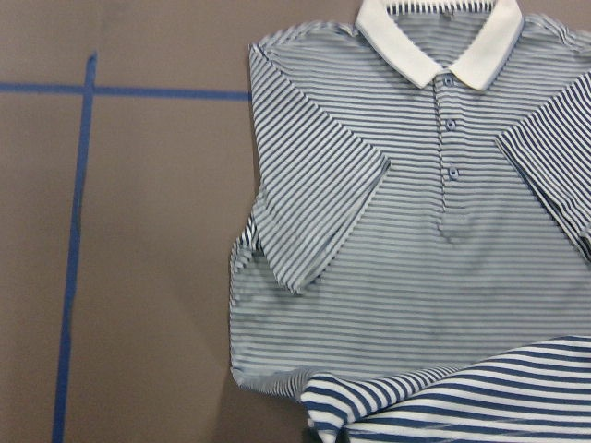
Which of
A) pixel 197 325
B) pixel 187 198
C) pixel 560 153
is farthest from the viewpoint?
pixel 560 153

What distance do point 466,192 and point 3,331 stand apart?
1.549 feet

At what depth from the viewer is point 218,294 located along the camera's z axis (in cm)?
41.4

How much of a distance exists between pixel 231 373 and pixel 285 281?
9.8 centimetres

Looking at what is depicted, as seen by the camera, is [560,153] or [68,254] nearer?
[68,254]

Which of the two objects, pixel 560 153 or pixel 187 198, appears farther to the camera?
pixel 560 153

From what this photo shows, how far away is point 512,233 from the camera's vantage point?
440 millimetres

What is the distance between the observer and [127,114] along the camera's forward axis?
458 millimetres

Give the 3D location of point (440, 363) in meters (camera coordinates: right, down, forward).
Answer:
(0.136, 0.131, 0.403)

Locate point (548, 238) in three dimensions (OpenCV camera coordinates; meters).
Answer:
(0.261, 0.015, 0.442)

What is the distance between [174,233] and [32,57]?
26.0 cm

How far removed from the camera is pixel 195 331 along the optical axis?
0.41 m

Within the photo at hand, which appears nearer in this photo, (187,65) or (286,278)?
(286,278)

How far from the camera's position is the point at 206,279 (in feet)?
1.37

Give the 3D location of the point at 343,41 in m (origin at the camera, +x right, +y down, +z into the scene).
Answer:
(0.055, -0.210, 0.494)

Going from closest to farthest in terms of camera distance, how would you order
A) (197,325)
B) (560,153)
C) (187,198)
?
(197,325) < (187,198) < (560,153)

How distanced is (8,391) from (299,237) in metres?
0.30

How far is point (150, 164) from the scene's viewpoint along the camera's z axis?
1.459 ft

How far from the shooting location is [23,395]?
386 mm

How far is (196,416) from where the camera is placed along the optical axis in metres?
0.39

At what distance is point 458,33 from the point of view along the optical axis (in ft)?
1.64

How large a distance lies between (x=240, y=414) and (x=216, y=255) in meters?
0.15

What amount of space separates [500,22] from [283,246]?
1.186 ft
